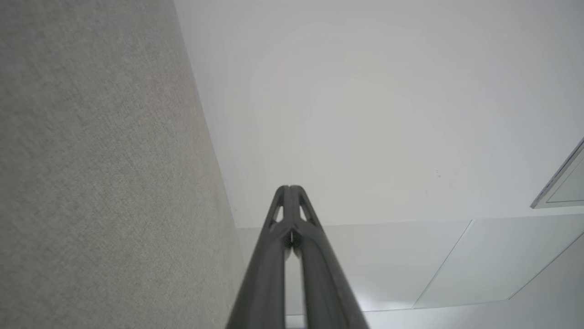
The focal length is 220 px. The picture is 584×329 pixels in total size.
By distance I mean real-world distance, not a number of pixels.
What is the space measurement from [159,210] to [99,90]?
0.124 metres

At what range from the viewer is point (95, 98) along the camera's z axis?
0.162 meters

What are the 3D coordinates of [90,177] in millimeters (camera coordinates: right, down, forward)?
(-143, 15, 156)

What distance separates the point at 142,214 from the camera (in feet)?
0.668

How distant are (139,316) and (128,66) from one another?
8.81 inches

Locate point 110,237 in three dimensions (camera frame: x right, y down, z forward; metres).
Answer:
(-0.140, 0.063, 0.169)

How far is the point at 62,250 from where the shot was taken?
134mm

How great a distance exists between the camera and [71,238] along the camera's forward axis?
140 mm

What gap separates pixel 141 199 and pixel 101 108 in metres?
0.085

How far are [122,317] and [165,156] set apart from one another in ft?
0.489

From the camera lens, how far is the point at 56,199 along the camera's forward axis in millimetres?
132

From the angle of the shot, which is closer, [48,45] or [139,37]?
[48,45]

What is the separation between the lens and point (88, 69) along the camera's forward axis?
0.157 meters

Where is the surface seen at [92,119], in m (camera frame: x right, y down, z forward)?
(-0.145, -0.027, 0.159)

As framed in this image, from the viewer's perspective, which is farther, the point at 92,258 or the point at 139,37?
the point at 139,37

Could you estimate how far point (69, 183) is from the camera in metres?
0.141

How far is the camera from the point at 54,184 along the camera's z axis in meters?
0.131

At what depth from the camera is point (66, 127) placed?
14.0 cm

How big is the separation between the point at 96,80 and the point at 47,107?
0.044m

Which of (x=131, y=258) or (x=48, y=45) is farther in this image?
(x=131, y=258)

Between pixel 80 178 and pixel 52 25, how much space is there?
99mm
